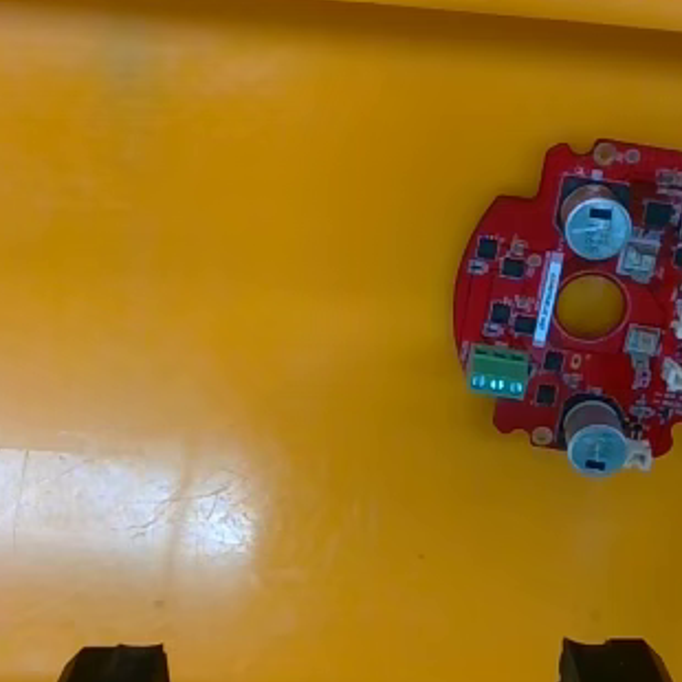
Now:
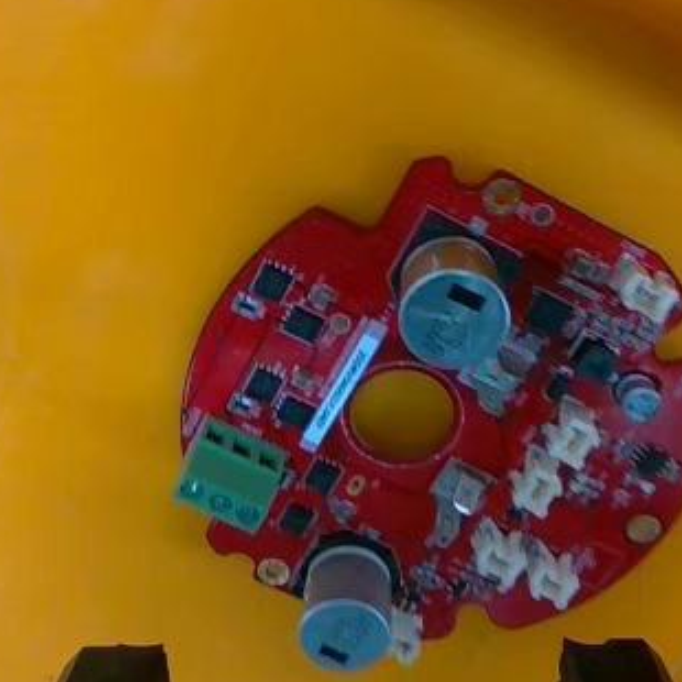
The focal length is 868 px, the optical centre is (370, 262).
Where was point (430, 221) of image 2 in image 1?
[567, 181]
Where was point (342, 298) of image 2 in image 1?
[530, 244]
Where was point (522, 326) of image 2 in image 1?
[645, 227]
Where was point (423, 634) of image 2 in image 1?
[653, 452]
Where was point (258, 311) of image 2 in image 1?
[484, 268]
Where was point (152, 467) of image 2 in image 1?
[447, 389]
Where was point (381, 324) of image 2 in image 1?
[559, 253]
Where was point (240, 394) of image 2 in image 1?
[488, 323]
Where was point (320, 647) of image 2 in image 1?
[585, 463]
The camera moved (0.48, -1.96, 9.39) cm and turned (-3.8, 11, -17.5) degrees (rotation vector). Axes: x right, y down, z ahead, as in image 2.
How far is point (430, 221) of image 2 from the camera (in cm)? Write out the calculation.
In image 1: (567, 181)
Lens distortion: small
Without the rotation = (567, 181) rotated by (3.8, -11, 17.5) degrees = (424, 163)
Disparity in y = 163 − 221 = -58 px
Pixels from centre = 163 − 262 = -99 px
Depth = (focal length × move down − pixels from centre × move ahead) / disparity = (868 × (-1.96) − (-99) × 9.39) / (-58) = (-1701.28 − (-929.61)) / (-58) = -771.67 / (-58) = 13.3 cm
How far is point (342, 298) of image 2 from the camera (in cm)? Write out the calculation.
In image 1: (530, 244)
Lens distortion: small
Without the rotation = (530, 244) rotated by (3.8, -11, 17.5) degrees = (371, 211)
Disparity in y = 211 − 298 = -87 px
Pixels from centre = 211 − 262 = -51 px
Depth = (focal length × move down − pixels from centre × move ahead) / disparity = (868 × (-1.96) − (-51) × 9.39) / (-87) = (-1701.28 − (-478.89)) / (-87) = -1222.39 / (-87) = 14.1 cm
